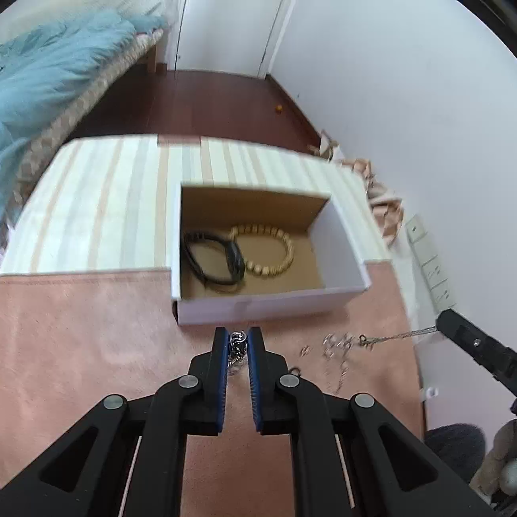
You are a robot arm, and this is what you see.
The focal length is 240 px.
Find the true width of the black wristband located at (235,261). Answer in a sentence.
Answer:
To grasp the black wristband located at (235,261), the gripper must open about 0.062 meters.
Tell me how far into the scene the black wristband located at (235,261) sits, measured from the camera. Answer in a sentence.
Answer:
As far as I can tell, the black wristband located at (235,261) is 0.240 meters from the camera.
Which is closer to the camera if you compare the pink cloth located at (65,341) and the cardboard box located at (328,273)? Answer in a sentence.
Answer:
Between the cardboard box located at (328,273) and the pink cloth located at (65,341), the nearer to the camera turns out to be the pink cloth.
